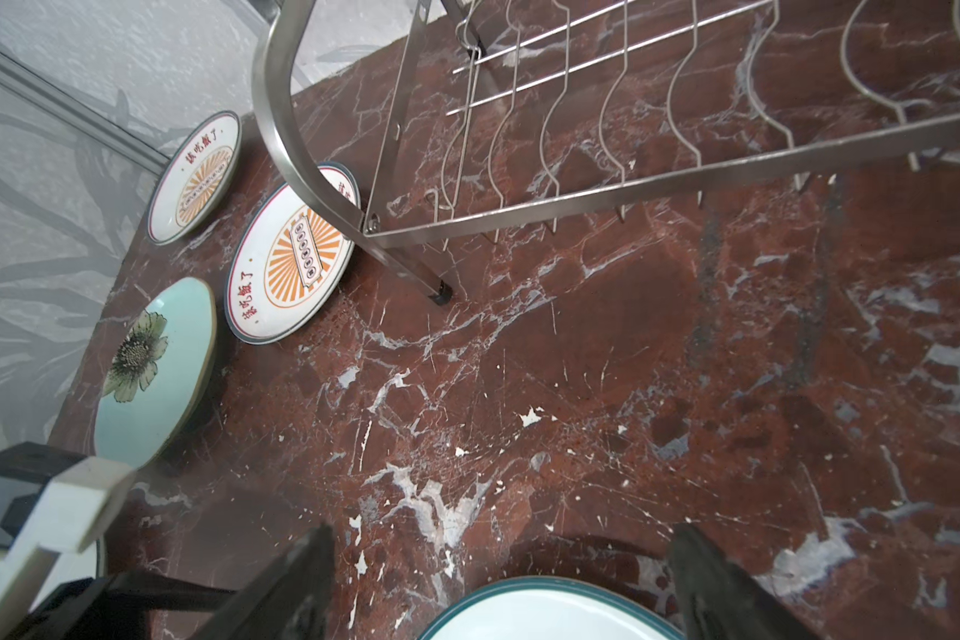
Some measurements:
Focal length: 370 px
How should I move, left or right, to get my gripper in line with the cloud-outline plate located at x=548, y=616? Right, judging by the image.
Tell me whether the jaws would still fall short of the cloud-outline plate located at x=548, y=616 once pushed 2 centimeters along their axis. Yes
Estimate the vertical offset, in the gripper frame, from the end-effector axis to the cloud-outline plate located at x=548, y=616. Nudge it 9.8 centimeters down.
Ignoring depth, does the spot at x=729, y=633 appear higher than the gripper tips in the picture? No.
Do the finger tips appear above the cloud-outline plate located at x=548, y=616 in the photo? Yes.
